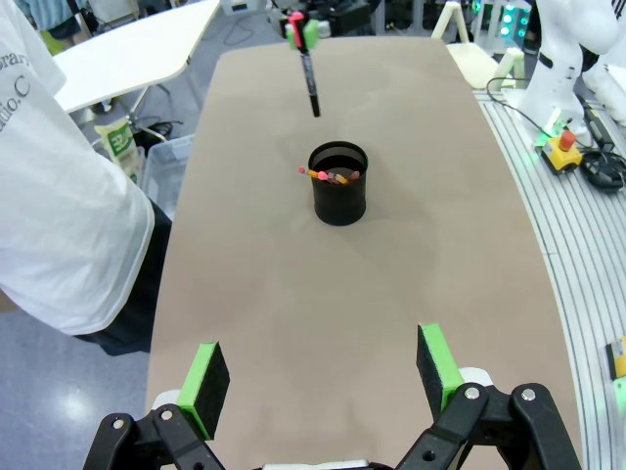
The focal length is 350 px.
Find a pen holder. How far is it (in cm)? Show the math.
Position in the image: (339, 203)
Edges: (337, 141), (337, 225)
Size in the image = 225 - 141 = 84 px
Actual size ≈ 12.5 cm
Depth = focal length · actual size / size in the image = 350 · 12.5 / 84 = 52.1 cm
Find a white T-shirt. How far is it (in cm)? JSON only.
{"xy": [76, 222], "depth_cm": 49.1}
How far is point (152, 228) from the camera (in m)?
0.690
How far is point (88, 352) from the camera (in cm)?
141.8
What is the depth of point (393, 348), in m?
0.441
